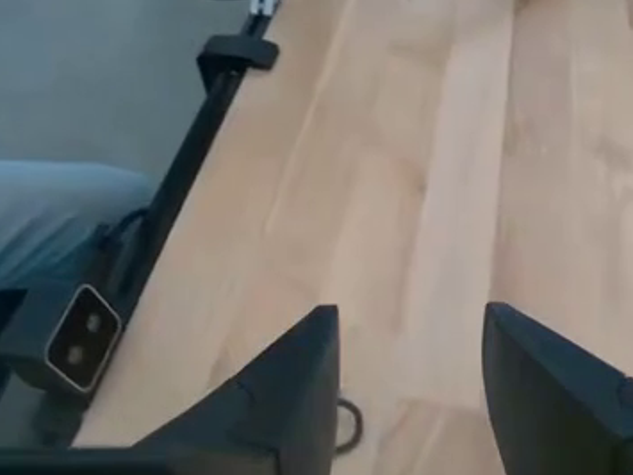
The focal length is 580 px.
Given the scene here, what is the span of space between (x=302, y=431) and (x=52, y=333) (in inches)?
9.38

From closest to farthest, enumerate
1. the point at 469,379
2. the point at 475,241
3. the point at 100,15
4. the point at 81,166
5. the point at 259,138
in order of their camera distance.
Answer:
the point at 469,379 < the point at 475,241 < the point at 259,138 < the point at 81,166 < the point at 100,15

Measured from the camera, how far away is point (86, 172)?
30.93 inches

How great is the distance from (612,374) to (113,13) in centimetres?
222.2

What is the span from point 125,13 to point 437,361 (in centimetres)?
203.4

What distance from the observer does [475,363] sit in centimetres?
29.7

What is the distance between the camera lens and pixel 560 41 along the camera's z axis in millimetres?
438

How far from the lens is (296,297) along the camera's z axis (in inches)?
13.03

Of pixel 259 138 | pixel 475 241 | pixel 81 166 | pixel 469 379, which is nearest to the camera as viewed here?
pixel 469 379

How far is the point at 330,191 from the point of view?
0.373 meters

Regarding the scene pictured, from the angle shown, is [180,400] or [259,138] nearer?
[180,400]

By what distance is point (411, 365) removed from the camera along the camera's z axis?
30.0cm

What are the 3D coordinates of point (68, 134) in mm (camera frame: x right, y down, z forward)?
(-692, -289, 1683)

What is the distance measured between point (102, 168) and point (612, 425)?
0.812m

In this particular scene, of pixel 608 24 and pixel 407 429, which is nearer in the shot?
pixel 407 429

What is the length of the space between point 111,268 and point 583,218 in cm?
27.6

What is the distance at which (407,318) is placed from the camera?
0.316 meters

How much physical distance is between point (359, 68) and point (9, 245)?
1.667 ft

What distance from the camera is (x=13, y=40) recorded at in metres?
1.978

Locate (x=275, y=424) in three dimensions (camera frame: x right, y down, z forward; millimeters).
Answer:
(-4, 20, 63)

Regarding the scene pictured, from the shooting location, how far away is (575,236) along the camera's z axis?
335mm

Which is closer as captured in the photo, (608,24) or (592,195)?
(592,195)

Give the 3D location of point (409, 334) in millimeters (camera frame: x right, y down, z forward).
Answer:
(51, 52, 311)
